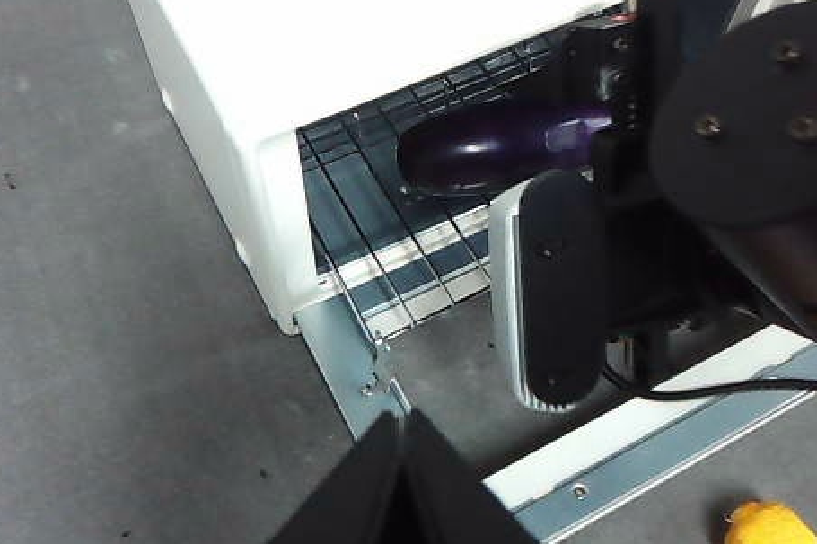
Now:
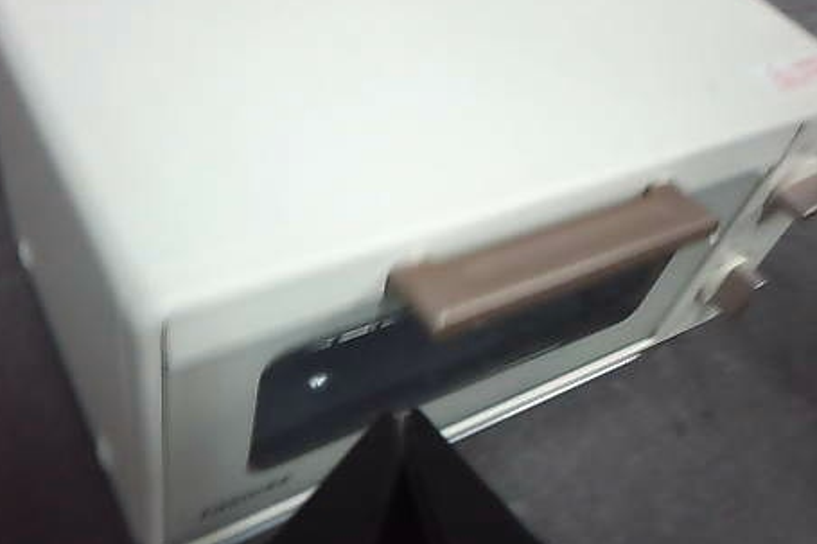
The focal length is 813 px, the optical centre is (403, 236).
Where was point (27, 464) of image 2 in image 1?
[191, 265]
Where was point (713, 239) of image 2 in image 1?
hidden
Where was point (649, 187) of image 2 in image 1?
out of view
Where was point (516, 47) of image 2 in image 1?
out of view
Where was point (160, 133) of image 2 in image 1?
out of view
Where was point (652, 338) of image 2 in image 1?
hidden
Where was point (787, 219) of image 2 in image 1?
out of view
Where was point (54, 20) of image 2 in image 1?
out of view
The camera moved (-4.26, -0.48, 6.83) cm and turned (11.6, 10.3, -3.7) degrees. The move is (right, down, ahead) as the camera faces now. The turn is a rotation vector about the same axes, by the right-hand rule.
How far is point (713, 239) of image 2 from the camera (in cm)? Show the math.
Match in image 1: hidden, so can't triangulate
Depth by eye ≈ 41.6 cm
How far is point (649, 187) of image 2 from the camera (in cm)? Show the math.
Match in image 1: out of view, so can't triangulate
Depth by eye ≈ 32.4 cm
